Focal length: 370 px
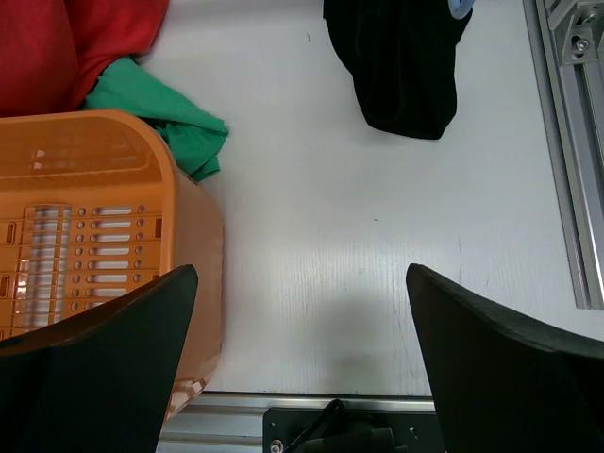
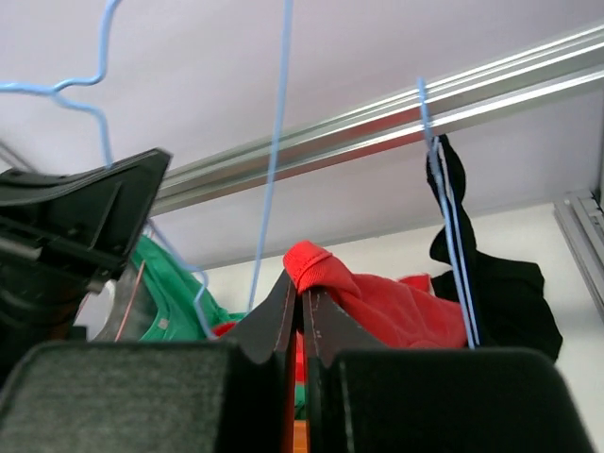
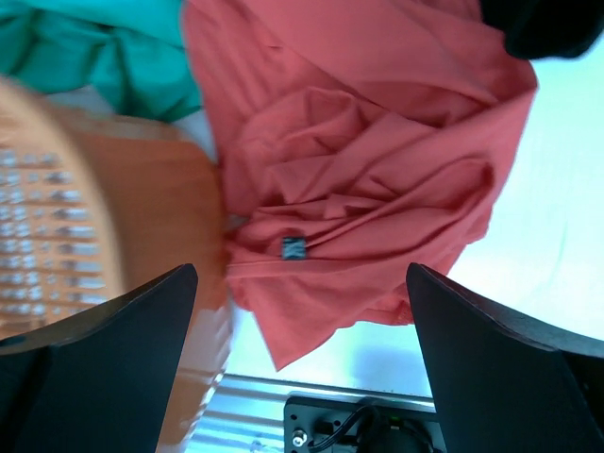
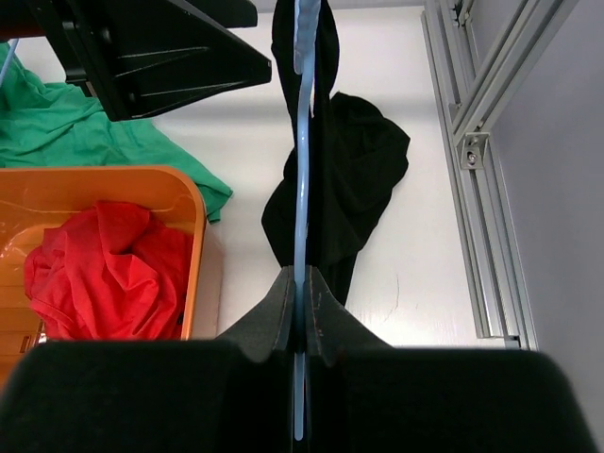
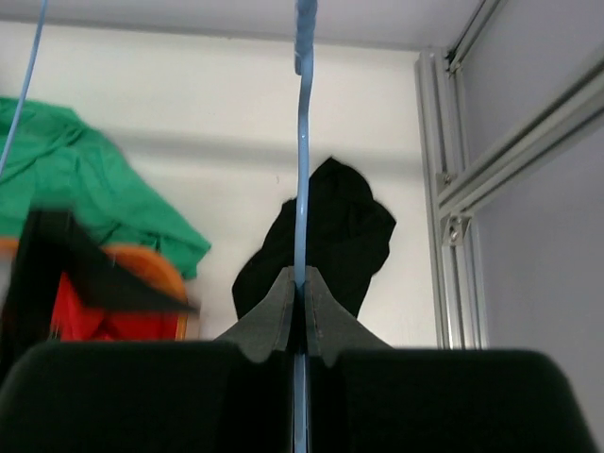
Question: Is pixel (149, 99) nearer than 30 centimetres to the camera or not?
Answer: no

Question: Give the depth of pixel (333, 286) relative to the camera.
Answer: around 53.6 centimetres

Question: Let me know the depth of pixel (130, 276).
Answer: around 23.1 centimetres

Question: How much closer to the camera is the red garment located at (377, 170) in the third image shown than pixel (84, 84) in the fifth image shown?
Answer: 42.8 centimetres

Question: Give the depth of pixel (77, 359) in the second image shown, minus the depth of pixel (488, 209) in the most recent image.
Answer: -56.5 centimetres

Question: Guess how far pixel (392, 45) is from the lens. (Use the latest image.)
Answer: around 71.5 centimetres

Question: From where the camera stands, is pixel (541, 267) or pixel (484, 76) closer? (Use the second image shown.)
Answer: pixel (484, 76)

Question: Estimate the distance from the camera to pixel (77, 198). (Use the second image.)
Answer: around 24.1 centimetres

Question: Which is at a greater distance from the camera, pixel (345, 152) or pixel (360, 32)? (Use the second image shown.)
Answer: pixel (360, 32)

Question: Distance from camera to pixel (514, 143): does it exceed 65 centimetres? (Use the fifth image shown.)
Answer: no

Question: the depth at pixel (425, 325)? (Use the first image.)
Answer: around 13.0 centimetres

